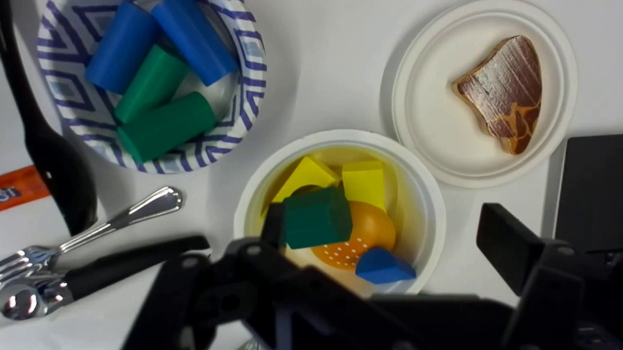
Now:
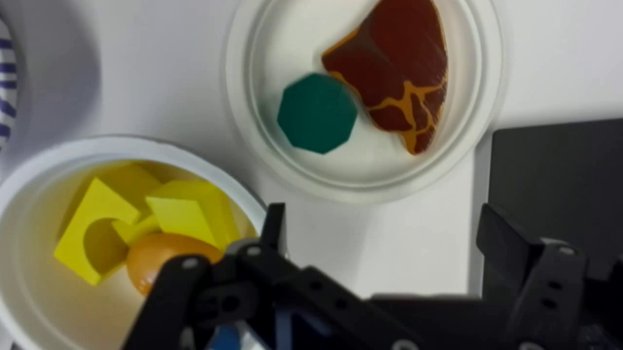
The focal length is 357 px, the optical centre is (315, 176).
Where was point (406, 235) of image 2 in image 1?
hidden
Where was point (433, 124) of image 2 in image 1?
[529, 133]
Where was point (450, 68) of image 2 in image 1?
[543, 94]
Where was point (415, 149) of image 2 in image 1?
[516, 151]
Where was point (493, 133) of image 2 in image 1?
[568, 140]
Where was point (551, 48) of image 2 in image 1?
[608, 81]
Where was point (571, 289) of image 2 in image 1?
on the gripper
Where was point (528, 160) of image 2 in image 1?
[591, 159]
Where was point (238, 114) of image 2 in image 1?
[395, 123]
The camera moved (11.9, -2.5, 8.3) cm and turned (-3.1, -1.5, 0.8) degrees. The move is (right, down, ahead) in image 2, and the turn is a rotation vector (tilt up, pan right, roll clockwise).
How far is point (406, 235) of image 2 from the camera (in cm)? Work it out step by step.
Match in image 1: hidden, so can't triangulate
Depth by eye ≈ 25.2 cm
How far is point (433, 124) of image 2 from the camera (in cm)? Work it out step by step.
Match in image 1: (529, 133)
Lens distortion: small
With the camera's turn undone = (529, 133) rotated by (3.1, 1.5, -0.8) degrees = (543, 109)
Shift in x = 543 - 433 = 110 px
Pixels from centre = 543 - 315 = 228 px
Depth = (focal length * move right - pixels from centre * move ahead) / shift = (357 * 11.9 - 228 * 8.3) / 110 = (4248.3 - 1892.4) / 110 = 2355.9 / 110 = 21.4 cm
